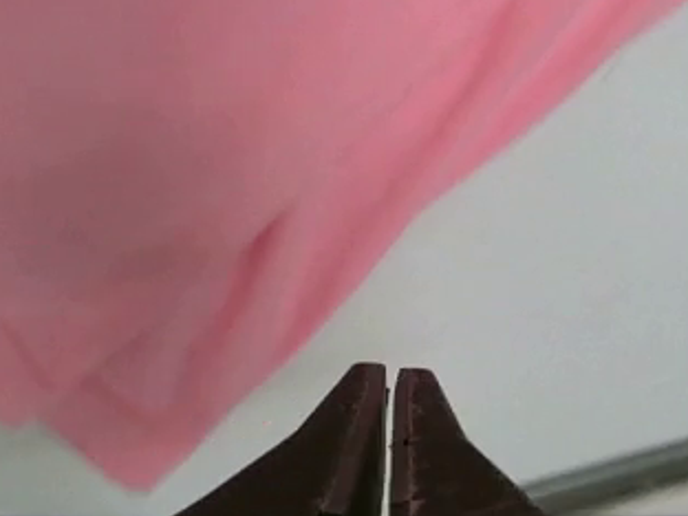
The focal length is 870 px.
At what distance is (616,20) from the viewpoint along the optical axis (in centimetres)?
24.9

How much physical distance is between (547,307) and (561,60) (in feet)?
0.315

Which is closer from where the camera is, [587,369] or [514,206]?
[514,206]

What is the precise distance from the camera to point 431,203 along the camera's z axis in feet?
0.882

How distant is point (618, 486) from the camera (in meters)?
0.382

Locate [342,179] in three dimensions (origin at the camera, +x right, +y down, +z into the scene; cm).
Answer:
(0.0, -2.3, 25.4)

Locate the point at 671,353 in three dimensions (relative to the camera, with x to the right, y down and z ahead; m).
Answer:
(0.134, 0.039, 0.344)

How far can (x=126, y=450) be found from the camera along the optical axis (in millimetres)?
290

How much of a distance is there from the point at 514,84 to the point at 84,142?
0.120 metres

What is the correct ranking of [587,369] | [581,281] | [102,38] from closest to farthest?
[102,38]
[581,281]
[587,369]

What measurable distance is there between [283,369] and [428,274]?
0.058 m

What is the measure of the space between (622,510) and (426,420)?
312 millimetres

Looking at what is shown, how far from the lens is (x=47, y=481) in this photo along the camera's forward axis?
11.36 inches

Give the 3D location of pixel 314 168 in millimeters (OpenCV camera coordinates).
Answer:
(-8, -25, 250)

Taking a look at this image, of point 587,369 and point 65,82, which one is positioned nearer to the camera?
point 65,82

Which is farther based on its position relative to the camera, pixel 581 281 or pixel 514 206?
pixel 581 281

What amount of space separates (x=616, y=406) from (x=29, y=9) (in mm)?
264

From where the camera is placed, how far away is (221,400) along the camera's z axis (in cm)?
28.9

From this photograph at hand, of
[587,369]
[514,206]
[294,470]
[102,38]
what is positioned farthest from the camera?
[587,369]

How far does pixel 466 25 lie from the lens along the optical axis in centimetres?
23.7

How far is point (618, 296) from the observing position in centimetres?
31.7

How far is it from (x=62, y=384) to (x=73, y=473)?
3.8 cm

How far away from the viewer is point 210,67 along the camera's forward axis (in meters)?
0.225
